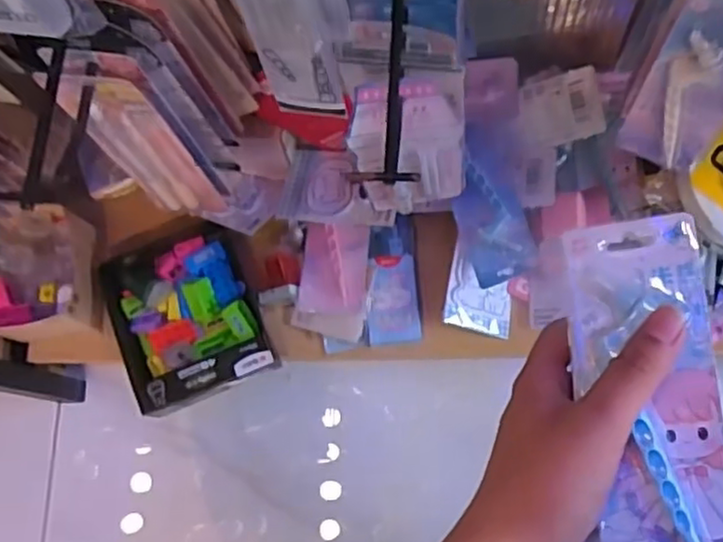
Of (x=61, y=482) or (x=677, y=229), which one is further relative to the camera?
(x=61, y=482)

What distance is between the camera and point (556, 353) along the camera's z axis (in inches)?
13.56

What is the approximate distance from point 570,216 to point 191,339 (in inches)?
15.26

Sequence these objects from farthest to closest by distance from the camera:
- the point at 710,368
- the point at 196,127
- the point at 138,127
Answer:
the point at 196,127, the point at 138,127, the point at 710,368

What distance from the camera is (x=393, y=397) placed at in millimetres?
813

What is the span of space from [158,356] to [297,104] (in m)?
0.415

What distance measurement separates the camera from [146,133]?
1.496 ft

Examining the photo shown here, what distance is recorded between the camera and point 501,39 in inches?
27.41

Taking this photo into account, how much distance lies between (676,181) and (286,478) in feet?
1.725

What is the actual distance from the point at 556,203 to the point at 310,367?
13.61 inches

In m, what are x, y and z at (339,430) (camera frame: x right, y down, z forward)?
(-0.023, 0.186, 0.794)

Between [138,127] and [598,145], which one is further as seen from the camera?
[598,145]

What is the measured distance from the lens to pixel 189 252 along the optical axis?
722 millimetres

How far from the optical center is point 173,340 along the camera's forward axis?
0.679m

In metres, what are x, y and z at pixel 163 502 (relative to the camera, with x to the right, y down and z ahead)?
(-0.211, 0.253, 0.771)

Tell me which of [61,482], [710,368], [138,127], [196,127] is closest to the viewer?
[710,368]

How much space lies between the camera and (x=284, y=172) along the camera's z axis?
715mm

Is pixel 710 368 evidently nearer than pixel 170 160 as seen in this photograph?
Yes

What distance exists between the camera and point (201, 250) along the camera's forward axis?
0.714m

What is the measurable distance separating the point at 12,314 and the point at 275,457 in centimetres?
29.6

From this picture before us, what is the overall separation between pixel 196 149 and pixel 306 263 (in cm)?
21.2

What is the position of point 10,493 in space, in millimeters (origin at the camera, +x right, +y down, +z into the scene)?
(-396, 258, 844)

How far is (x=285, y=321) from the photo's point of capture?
0.696 meters
